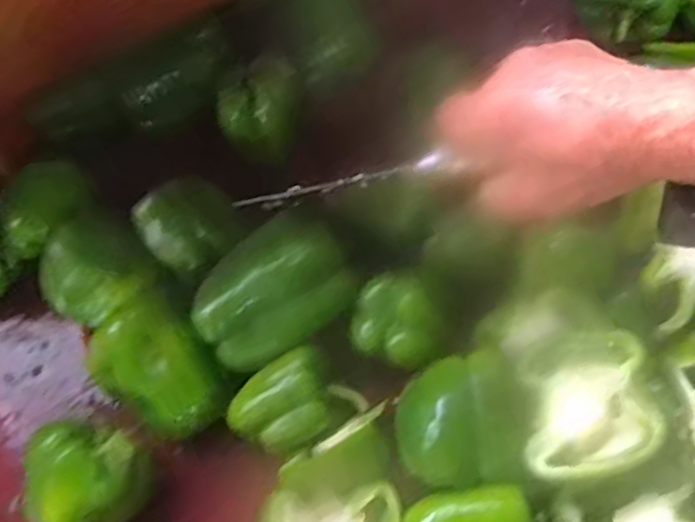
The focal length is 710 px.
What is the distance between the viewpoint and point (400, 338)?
458 mm

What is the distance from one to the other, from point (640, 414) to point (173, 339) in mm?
298

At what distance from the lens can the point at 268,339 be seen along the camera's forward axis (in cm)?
48.3

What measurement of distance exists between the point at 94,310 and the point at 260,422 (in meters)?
0.148

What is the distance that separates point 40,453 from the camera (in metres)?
0.474

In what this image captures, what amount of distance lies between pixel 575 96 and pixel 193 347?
0.984 ft

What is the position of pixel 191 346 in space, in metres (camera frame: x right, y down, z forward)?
(-0.099, 0.055, 0.494)

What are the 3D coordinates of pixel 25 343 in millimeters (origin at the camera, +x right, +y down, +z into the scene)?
(-227, 58, 563)

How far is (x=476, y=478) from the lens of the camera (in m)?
0.427

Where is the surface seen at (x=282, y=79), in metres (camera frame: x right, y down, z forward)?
(-0.046, -0.135, 0.536)

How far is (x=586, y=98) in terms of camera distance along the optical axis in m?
0.318

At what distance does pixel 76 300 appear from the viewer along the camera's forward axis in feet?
1.728

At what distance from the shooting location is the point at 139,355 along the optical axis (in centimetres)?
47.9

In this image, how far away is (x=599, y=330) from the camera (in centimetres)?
43.7

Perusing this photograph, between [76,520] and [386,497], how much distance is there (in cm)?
18.5

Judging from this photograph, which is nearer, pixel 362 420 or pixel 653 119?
pixel 653 119

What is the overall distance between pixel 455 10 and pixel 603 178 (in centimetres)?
46.2

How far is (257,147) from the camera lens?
555 millimetres

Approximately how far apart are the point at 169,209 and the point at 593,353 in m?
0.301
